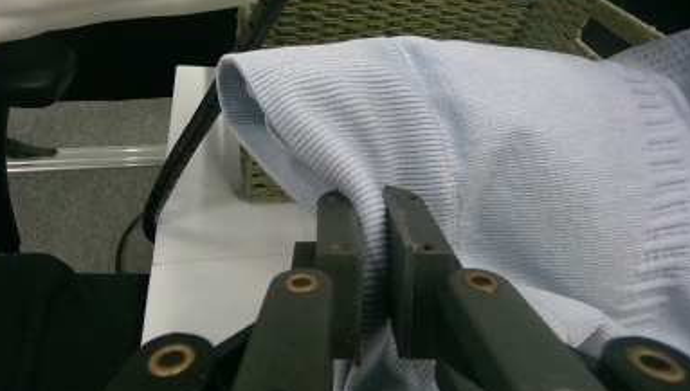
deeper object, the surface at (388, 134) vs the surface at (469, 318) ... surface at (388, 134)
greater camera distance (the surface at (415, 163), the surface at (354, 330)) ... surface at (415, 163)
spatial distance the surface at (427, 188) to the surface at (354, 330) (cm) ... 5.3
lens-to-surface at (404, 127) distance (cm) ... 11.1
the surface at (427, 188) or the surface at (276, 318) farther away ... surface at (427, 188)
